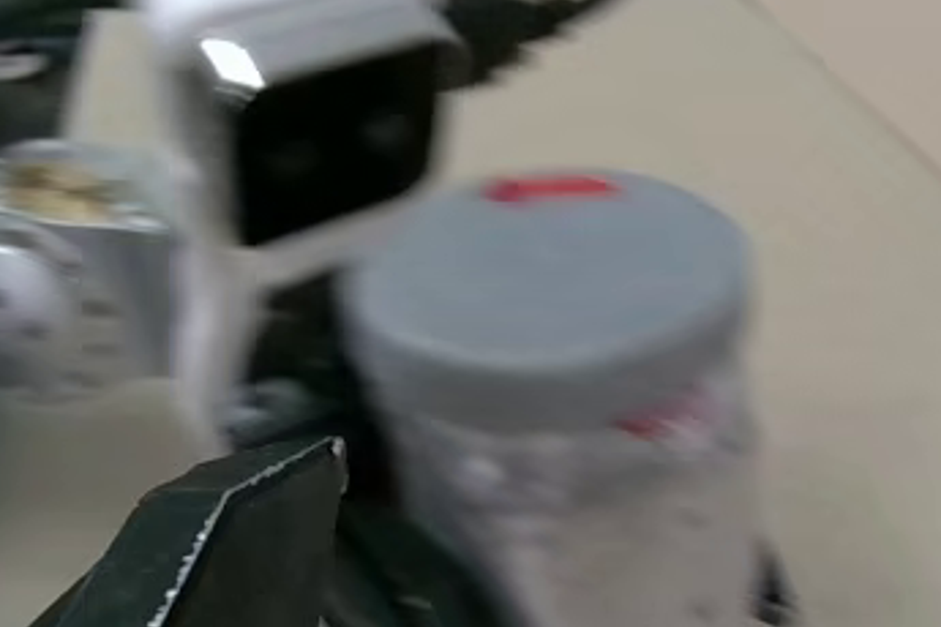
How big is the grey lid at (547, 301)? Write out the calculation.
Real span ≈ 5.1 cm
Edge pixels: (345, 301), (745, 301)
Apparent span = 745 - 345 = 400 px
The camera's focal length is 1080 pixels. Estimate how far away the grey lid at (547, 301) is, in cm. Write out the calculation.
Depth = focal length * real span / apparent span = 1080 * 5.1 / 400 = 13.8 cm
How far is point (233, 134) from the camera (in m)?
0.156
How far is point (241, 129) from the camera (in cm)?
15.6
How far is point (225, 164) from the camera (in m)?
0.161
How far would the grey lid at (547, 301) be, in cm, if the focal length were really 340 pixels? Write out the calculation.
Depth = focal length * real span / apparent span = 340 * 5.1 / 400 = 4.3 cm
